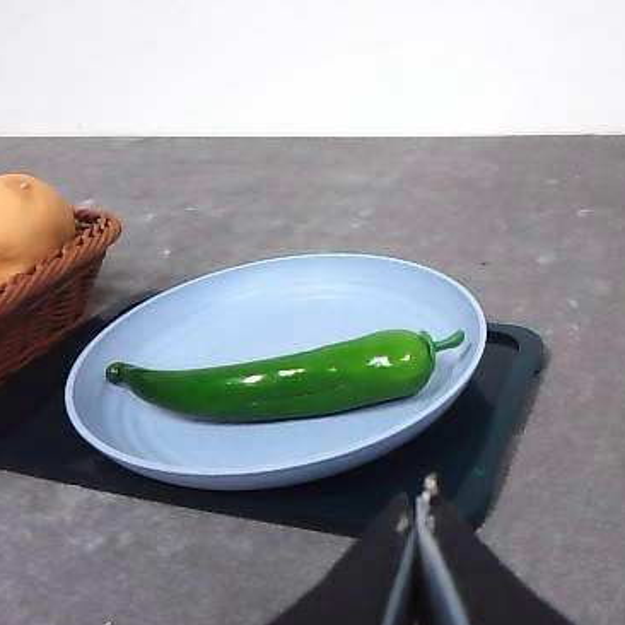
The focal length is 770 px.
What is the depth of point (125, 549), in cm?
30.6
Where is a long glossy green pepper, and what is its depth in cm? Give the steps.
Pixel: (286, 378)
Endpoints: (143, 398), (435, 363)
Size in pixels = √((435 − 143)² + (398 − 363)²) = 294 px
True size ≈ 13.7 cm
Distance = focal length × true size ÷ size in pixels = 770 × 13.7 ÷ 294 = 35.9 cm
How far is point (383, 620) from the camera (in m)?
0.088
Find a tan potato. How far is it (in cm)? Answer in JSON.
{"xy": [9, 229], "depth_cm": 39.4}
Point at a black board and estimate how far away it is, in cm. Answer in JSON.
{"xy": [499, 419], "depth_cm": 34.8}
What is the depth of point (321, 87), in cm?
75.0
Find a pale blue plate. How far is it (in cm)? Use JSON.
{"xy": [250, 311], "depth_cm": 43.9}
